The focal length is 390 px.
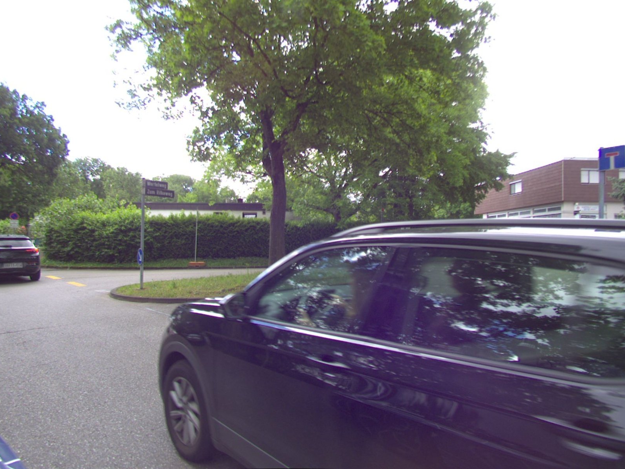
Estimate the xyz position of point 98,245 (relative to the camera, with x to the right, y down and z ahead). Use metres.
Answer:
(-11.27, 0.55, 19.87)

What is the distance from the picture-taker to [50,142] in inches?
1639

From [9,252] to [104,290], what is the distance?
3.63 meters

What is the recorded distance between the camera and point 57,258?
20.2 meters

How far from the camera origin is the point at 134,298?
8.95 metres

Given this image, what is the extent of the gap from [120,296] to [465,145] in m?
20.1

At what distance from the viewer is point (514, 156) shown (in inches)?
1167

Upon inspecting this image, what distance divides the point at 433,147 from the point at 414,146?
109 centimetres

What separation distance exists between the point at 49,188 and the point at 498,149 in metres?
46.2

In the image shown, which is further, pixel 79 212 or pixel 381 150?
pixel 79 212

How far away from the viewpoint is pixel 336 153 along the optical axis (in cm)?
1865

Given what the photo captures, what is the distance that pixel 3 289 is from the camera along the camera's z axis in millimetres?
11076

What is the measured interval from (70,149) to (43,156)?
4606 millimetres

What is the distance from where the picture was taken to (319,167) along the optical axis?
22.6 m

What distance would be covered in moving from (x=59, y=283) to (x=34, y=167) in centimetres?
4237

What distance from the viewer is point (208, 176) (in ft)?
95.1

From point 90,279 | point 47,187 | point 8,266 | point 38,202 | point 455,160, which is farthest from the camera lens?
point 47,187

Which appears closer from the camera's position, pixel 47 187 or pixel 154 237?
pixel 154 237

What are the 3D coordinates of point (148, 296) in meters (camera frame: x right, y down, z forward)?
(-3.87, 1.42, 9.01)

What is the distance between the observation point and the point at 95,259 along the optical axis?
65.1ft

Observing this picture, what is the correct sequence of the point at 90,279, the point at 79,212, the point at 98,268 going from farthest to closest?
the point at 79,212, the point at 98,268, the point at 90,279

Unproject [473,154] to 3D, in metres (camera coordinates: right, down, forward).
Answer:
(9.97, -4.80, 24.86)

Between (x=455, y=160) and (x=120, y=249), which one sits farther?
(x=455, y=160)
